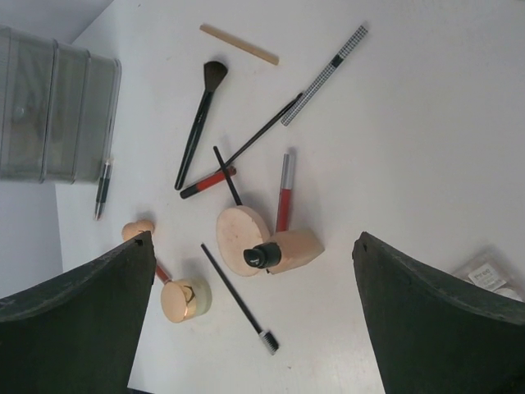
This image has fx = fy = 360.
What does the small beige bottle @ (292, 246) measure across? 1.5 inches
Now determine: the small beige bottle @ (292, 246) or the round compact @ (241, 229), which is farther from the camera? The round compact
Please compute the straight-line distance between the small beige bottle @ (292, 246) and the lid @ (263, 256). 1.6 inches
